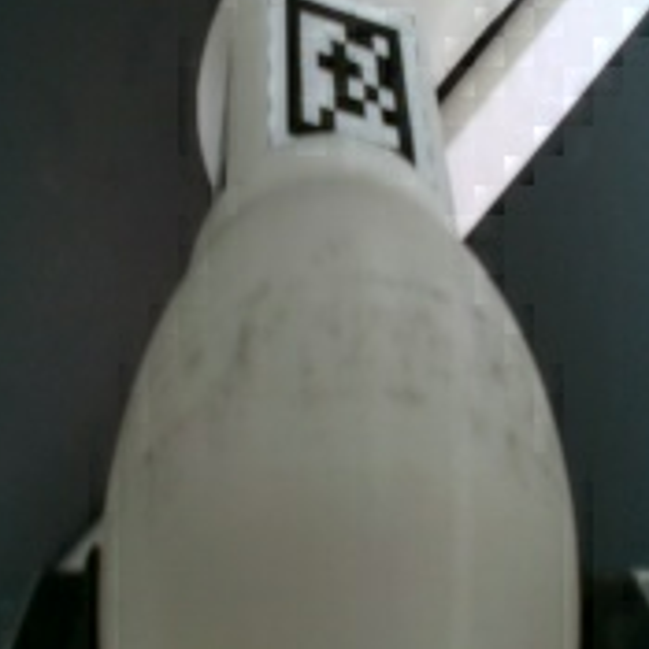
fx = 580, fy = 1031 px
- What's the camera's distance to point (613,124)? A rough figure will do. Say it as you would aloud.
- Two hundred fifty-two millimetres
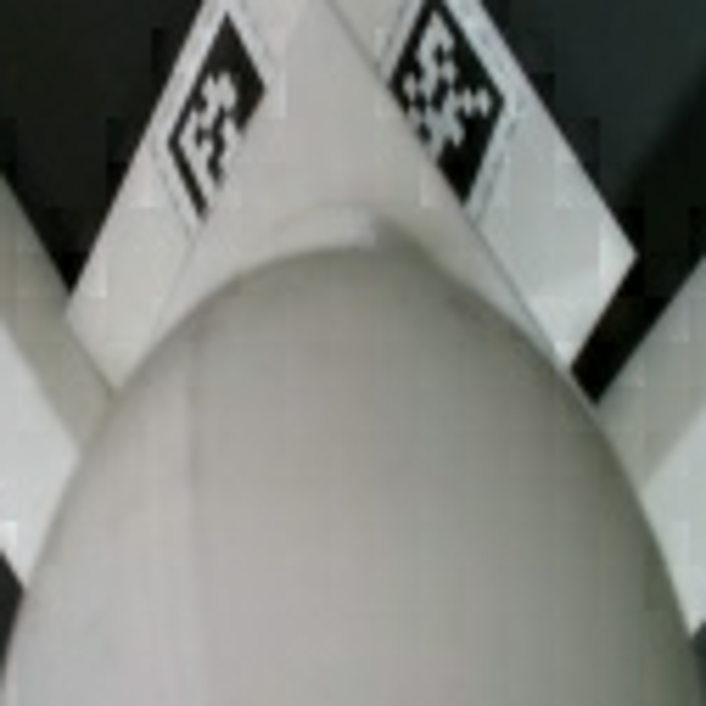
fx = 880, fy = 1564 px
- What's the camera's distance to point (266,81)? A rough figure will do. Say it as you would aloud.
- One hundred eighty-one millimetres
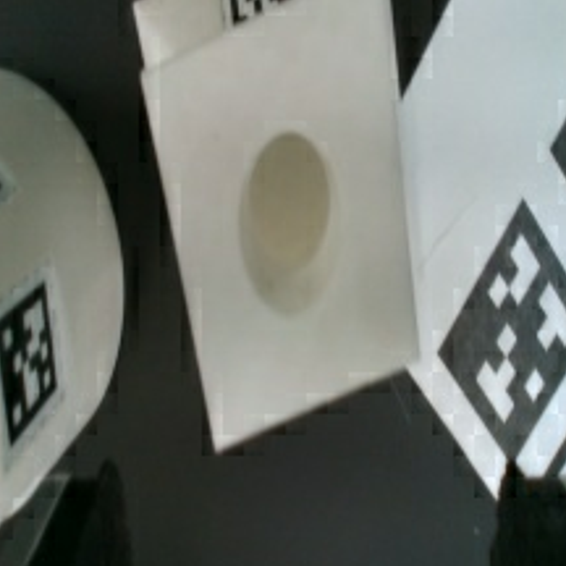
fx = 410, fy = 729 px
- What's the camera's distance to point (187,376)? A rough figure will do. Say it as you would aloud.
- One hundred seventy-nine millimetres
